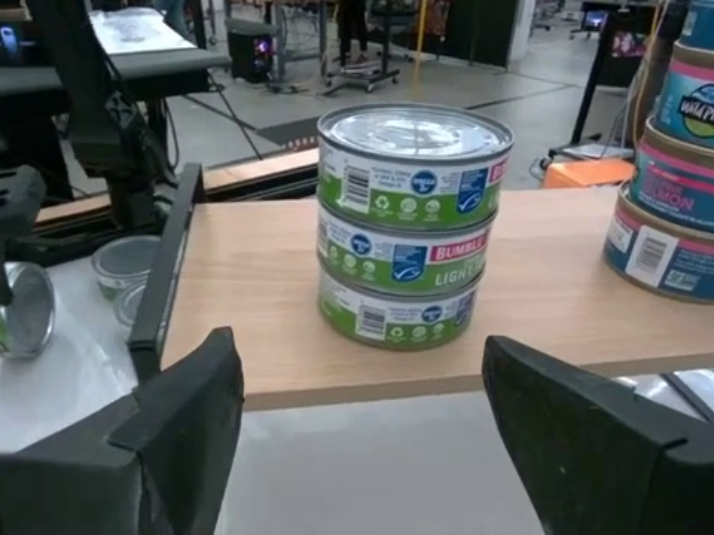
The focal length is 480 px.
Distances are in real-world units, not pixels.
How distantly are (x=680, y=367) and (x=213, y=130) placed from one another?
381.9 centimetres

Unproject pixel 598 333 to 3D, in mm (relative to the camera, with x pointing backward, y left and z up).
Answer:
(-257, -125, -34)

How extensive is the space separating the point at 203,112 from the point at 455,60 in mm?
3030

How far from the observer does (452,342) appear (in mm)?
245

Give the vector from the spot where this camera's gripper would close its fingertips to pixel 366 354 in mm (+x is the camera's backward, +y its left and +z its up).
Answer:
(-125, -2, -23)

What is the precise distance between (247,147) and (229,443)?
347.9 centimetres

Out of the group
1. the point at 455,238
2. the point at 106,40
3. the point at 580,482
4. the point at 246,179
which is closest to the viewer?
the point at 580,482

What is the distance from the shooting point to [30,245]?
20.55 inches

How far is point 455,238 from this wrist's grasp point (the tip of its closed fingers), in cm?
10.8

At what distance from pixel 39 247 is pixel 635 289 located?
22.93 inches

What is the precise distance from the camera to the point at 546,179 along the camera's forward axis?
265.2 cm

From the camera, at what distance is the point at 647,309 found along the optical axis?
27.7cm

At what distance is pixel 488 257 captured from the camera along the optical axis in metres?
0.314

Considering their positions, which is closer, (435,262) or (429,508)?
(435,262)

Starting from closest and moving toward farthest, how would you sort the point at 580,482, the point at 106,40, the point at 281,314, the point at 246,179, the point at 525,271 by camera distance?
the point at 580,482
the point at 281,314
the point at 525,271
the point at 246,179
the point at 106,40

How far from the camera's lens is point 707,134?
243mm

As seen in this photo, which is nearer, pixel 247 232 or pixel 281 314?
pixel 281 314

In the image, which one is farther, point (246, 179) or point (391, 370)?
point (246, 179)

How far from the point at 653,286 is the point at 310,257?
202 millimetres

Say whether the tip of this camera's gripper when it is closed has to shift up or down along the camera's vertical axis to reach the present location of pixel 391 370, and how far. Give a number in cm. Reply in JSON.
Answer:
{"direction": "down", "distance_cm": 2.9}

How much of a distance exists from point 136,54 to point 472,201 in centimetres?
90.8

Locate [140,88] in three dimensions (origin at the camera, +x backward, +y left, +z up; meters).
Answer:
(-0.841, 0.391, 0.324)

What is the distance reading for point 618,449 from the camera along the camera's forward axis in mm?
67

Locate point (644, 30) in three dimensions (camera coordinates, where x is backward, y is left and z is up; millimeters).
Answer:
(-2756, -1585, 1313)

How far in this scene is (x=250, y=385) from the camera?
21.4 cm

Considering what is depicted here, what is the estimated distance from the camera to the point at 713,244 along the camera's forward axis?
0.855ft

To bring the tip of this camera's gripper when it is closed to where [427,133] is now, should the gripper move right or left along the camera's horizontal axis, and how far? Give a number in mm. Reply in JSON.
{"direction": "right", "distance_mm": 28}
